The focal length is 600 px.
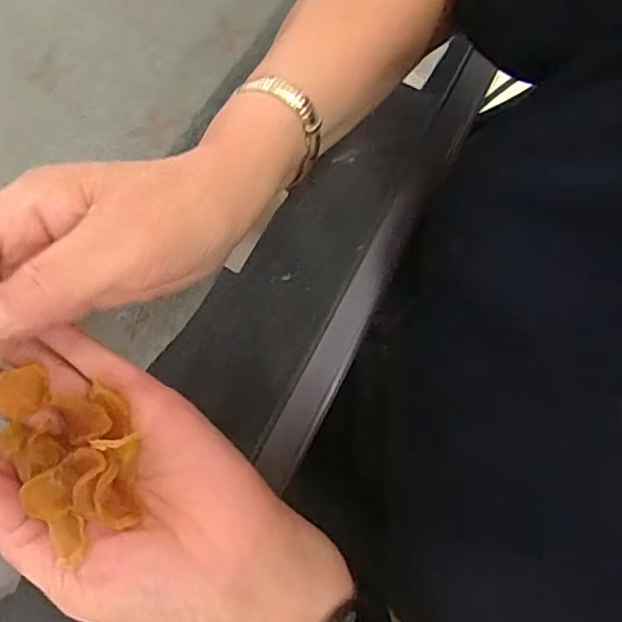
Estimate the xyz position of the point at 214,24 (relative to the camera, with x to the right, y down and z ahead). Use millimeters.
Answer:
(-67, -196, 388)

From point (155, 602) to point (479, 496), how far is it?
21.0 cm

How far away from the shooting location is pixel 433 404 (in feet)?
1.30

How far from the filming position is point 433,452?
1.261ft

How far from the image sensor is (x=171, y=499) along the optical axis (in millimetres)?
235

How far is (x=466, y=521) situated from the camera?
0.37 m

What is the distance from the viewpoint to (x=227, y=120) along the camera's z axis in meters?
0.25

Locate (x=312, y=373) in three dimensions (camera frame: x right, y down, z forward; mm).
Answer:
(-4, 32, 341)

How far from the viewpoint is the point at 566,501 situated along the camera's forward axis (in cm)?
36.6

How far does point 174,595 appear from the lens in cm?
22.1

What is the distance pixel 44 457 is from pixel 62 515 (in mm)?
23

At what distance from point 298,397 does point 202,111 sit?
0.19 m

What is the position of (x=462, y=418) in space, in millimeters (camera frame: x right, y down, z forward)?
(82, 60, 392)

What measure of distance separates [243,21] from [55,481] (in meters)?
0.32

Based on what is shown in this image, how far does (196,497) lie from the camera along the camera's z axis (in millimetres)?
231

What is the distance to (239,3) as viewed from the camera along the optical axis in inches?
15.78

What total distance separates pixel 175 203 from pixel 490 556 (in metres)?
0.26

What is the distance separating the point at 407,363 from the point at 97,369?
8.35 inches
